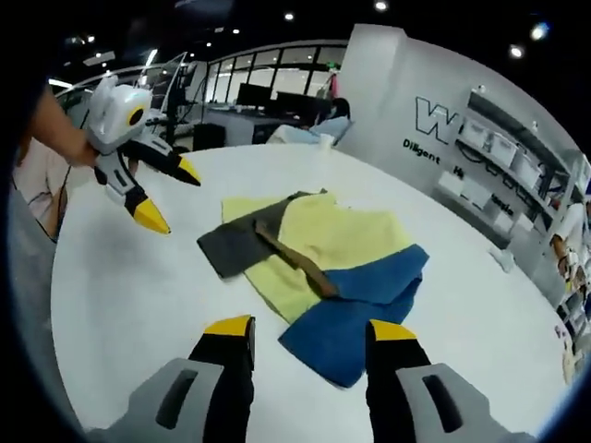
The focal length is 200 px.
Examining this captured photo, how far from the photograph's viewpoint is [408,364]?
2.19 inches

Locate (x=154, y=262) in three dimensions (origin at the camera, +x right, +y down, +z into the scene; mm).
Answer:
(-194, 41, 193)

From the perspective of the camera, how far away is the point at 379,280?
0.780ft

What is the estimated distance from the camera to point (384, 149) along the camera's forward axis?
228.3cm

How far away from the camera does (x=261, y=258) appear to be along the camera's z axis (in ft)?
0.81

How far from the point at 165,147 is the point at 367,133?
2.60 m

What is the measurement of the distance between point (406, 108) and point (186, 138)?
3870 mm

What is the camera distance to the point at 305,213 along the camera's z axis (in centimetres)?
31.2

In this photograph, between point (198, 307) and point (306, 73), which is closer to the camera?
point (198, 307)

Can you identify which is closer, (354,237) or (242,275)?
(242,275)

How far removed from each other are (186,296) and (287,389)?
0.462 feet

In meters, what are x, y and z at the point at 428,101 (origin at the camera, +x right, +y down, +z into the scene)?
(1.533, -1.612, 1.681)

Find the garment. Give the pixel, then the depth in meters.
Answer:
[323, 268], 0.253 meters

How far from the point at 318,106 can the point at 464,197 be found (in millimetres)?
2094

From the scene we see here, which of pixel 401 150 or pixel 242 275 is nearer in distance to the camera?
pixel 242 275

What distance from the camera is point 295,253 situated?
262 millimetres

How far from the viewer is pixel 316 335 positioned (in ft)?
0.57

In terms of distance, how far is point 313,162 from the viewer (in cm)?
67.8
